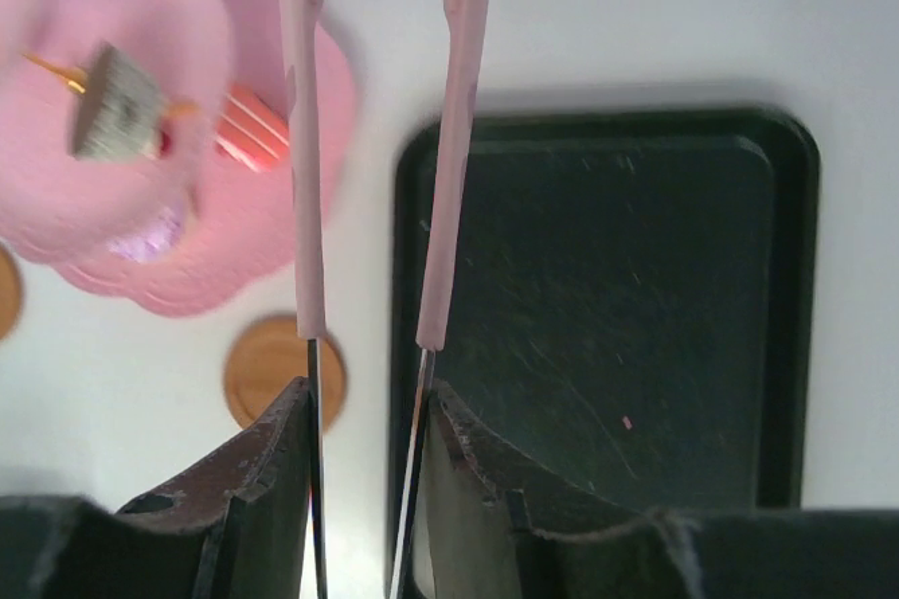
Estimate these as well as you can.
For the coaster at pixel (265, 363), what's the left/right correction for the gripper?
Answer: 75 mm left
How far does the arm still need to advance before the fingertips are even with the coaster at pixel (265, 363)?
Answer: 151 mm
